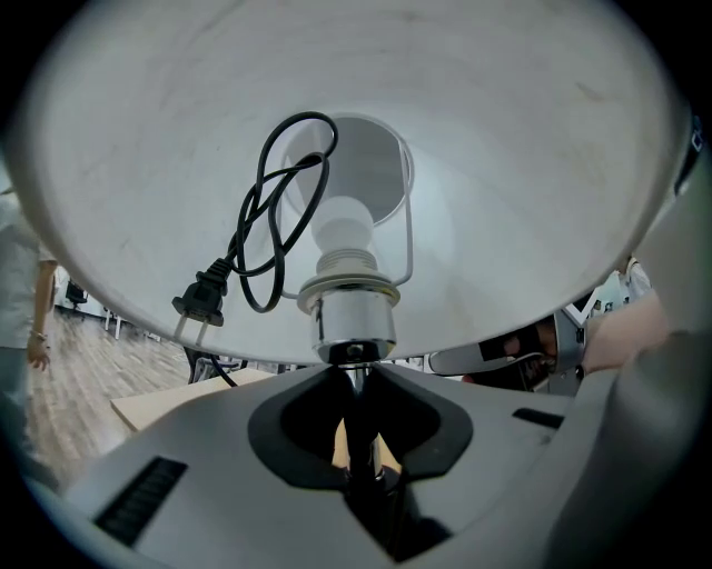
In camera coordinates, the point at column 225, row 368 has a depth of 0.905 metres.
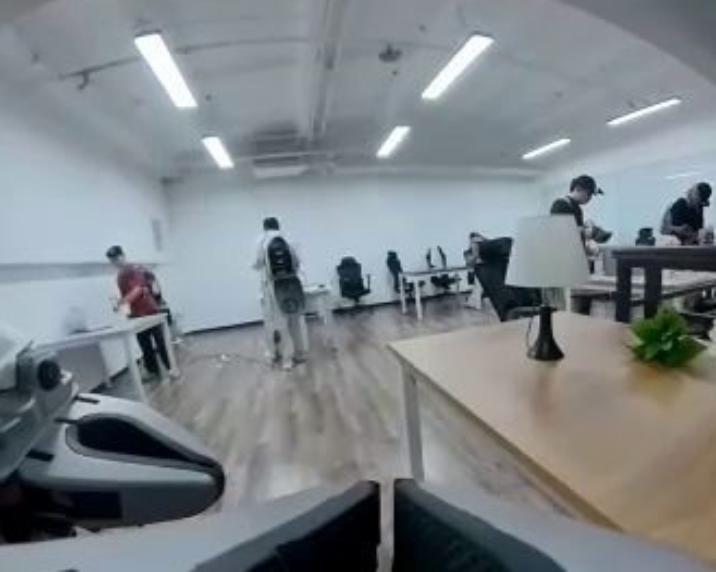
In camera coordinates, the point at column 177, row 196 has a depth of 5.920 metres.
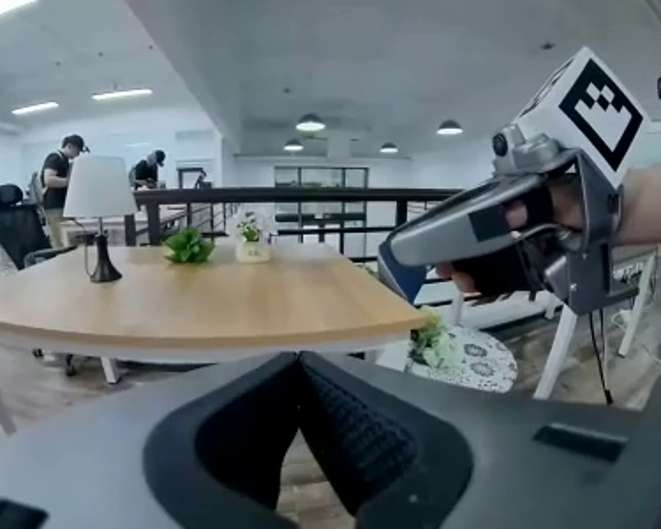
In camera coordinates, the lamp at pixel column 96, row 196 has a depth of 0.535 metres.
